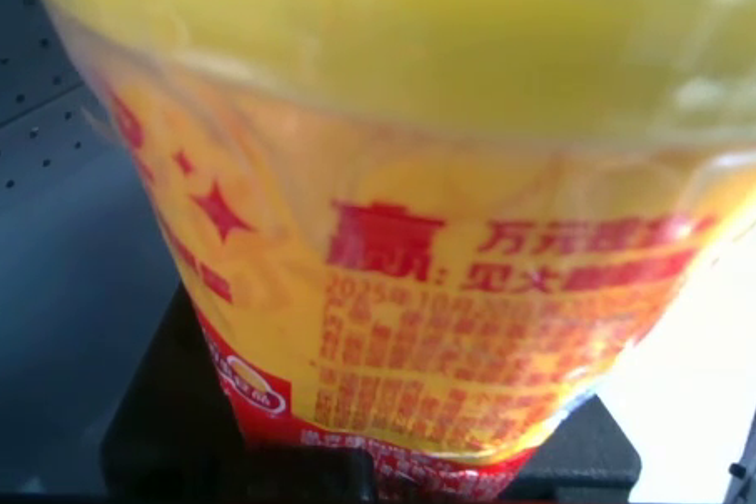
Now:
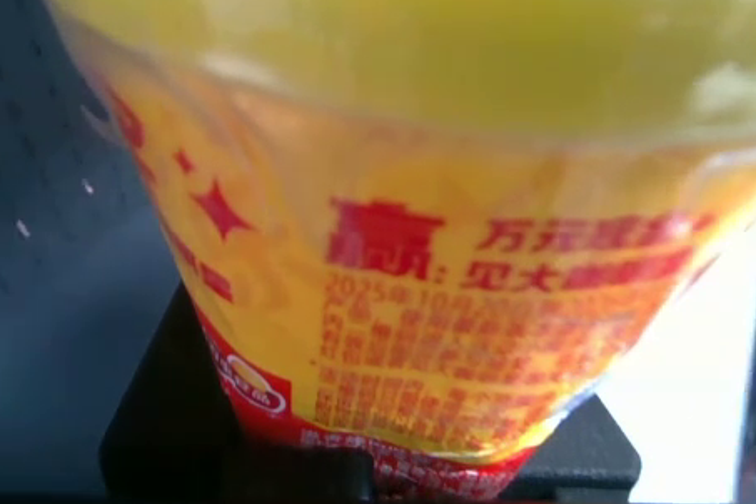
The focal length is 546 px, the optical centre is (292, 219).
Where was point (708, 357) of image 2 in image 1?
[735, 324]
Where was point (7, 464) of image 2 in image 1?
[39, 323]
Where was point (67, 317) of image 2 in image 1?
[102, 205]
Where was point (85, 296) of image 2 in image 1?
[121, 188]
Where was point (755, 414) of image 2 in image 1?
out of view
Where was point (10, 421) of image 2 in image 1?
[44, 288]
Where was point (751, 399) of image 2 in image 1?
out of view
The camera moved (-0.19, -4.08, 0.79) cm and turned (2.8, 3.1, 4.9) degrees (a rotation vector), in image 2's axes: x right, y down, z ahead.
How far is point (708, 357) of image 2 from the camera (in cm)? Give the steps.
Match in image 1: (735, 324)
Lens distortion: small
With the camera's turn undone = (735, 324) rotated by (-2.8, -3.1, -4.9) degrees = (700, 311)
Disparity in y = 311 − 357 = -46 px
Pixels from centre = 311 − 219 = 92 px
Depth = (focal length × move down − pixels from centre × move ahead) / disparity = (546 × (-4.08) − 92 × 0.79) / (-46) = (-2227.68 − 72.68) / (-46) = -2300.36 / (-46) = 50.0 cm
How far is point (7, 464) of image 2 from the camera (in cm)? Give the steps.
Match in image 1: (39, 323)
Lens distortion: small
With the camera's turn undone = (39, 323) rotated by (-2.8, -3.1, -4.9) degrees = (10, 378)
Disparity in y = 378 − 464 = -86 px
Pixels from centre = 378 − 219 = 159 px
Depth = (focal length × move down − pixels from centre × move ahead) / disparity = (546 × (-4.08) − 159 × 0.79) / (-86) = (-2227.68 − 125.61) / (-86) = -2353.29 / (-86) = 27.4 cm
